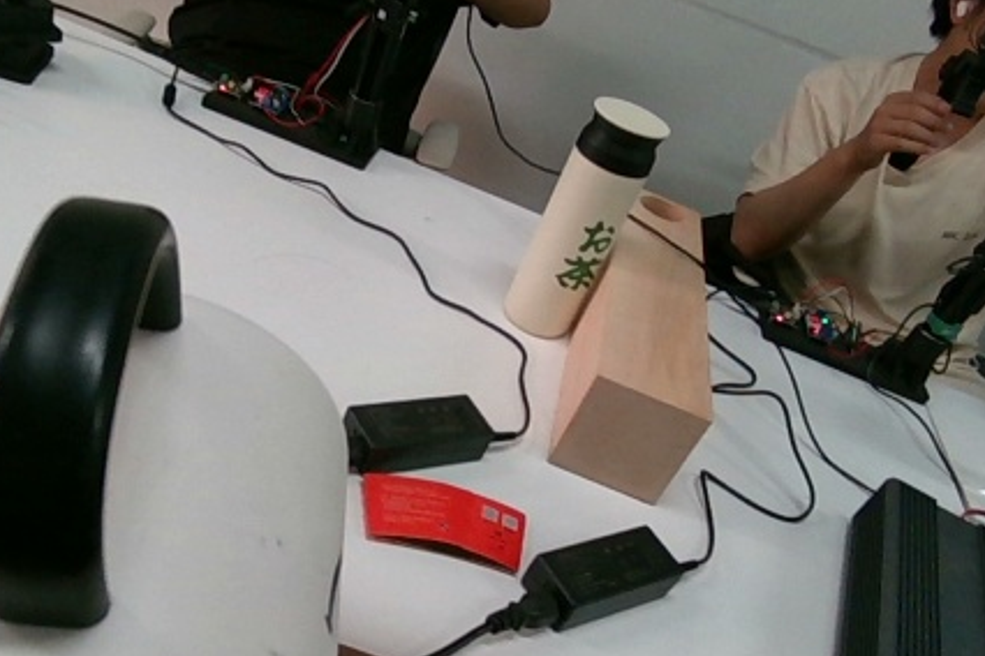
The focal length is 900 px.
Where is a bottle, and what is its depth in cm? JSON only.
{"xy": [613, 153], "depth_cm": 73.9}
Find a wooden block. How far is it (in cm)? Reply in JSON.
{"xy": [634, 412], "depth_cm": 66.4}
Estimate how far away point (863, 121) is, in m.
1.339
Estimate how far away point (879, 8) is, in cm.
159.7
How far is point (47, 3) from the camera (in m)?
0.908
